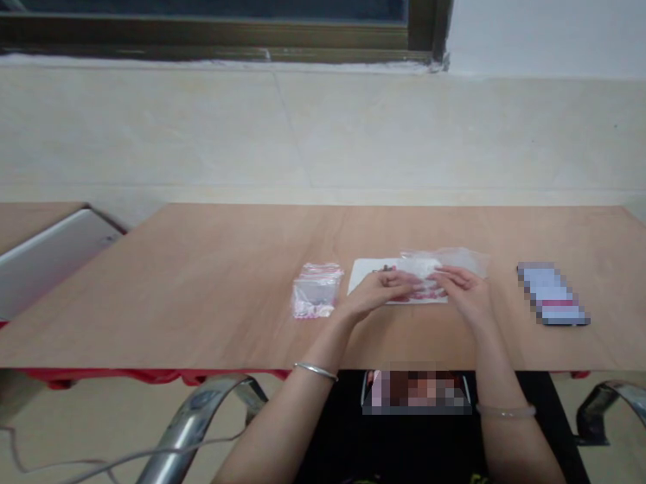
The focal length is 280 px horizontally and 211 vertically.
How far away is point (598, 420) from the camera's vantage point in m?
0.323

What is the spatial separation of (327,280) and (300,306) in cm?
7.2

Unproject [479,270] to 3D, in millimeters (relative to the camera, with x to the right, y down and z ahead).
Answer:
(294, 74, 480)

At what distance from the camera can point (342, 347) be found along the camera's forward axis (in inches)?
13.37

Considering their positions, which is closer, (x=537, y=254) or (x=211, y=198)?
(x=537, y=254)

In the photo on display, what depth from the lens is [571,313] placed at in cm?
35.4

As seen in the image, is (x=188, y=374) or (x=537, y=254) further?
(x=188, y=374)

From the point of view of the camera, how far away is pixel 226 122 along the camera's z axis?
0.662 m

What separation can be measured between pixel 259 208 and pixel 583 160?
80.6 cm

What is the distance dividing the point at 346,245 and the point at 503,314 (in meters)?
0.362

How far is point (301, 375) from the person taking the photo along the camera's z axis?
0.315m

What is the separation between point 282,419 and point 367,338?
0.185 m

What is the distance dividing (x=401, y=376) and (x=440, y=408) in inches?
3.18

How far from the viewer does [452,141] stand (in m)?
0.556

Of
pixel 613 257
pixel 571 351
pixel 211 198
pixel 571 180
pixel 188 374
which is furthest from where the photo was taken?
pixel 188 374

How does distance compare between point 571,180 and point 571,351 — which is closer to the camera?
point 571,351

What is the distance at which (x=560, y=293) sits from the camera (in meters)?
0.380

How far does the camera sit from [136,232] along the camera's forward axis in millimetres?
816

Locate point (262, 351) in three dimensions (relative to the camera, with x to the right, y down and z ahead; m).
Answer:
(-0.082, 0.215, 0.459)

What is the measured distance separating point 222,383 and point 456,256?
434mm

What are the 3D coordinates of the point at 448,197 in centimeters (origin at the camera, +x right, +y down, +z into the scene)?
(32.0, -15.6, 67.8)

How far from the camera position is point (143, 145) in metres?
0.755

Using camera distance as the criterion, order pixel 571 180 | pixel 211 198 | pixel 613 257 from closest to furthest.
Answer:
1. pixel 613 257
2. pixel 571 180
3. pixel 211 198
